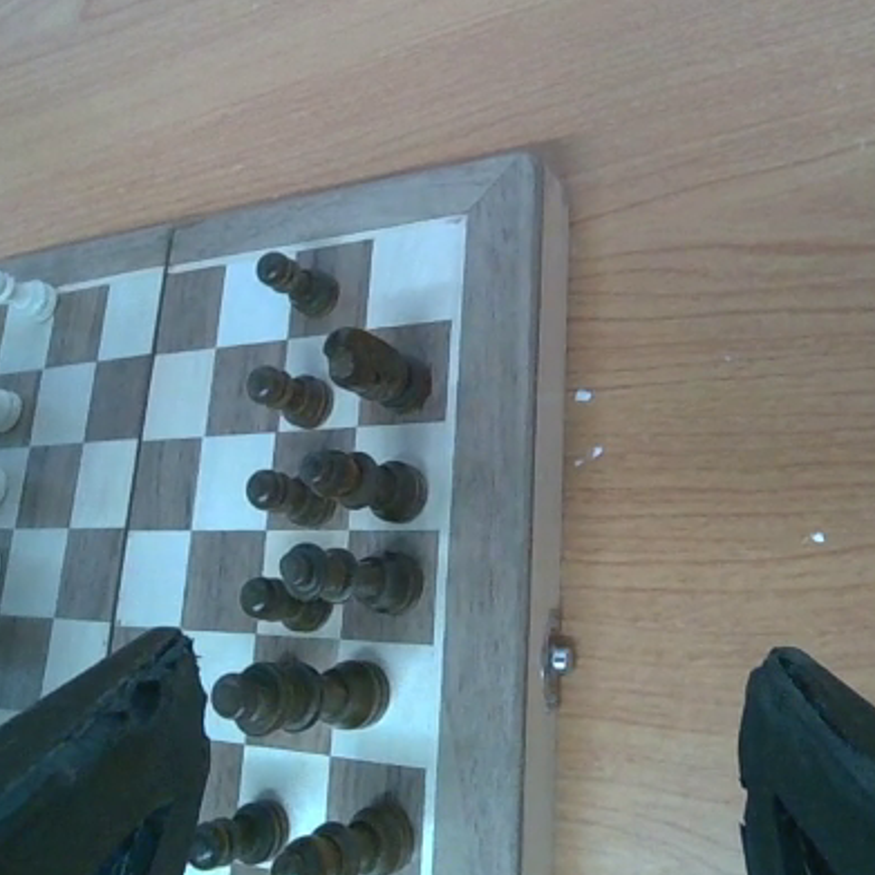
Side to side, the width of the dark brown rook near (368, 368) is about 16 millimeters.
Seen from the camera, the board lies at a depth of 293 millimeters.
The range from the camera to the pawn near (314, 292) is 272 millimeters.
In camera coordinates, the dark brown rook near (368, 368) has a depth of 231 millimeters.
